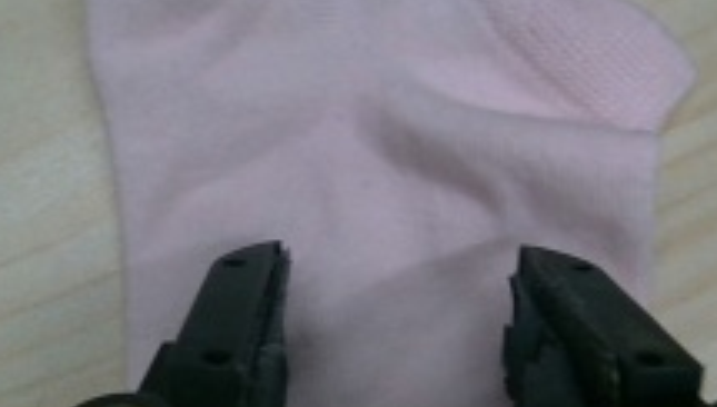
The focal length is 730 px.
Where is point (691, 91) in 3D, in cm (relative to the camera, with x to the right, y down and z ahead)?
(5.6, -1.9, 12.6)

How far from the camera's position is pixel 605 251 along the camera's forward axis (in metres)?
0.112

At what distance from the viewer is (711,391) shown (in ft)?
0.376

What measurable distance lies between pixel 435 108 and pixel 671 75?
0.134 feet

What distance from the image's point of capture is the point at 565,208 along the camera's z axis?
0.364 ft

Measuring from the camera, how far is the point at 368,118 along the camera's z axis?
0.115 meters

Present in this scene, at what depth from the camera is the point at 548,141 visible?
0.109 meters

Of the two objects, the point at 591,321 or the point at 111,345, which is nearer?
the point at 591,321

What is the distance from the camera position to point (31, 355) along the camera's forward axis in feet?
0.350

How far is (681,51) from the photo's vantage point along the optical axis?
0.123m

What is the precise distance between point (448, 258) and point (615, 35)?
46mm

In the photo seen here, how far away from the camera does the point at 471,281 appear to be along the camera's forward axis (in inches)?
4.50

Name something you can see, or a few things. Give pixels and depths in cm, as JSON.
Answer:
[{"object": "pink sock", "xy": [368, 121], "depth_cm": 11.5}]

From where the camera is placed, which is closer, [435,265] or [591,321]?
[591,321]

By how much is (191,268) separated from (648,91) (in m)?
0.079

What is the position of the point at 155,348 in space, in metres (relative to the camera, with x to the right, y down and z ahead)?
(-0.031, 0.022, 0.107)

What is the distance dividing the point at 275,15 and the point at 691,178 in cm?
7.3

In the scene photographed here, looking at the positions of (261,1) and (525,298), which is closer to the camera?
(525,298)
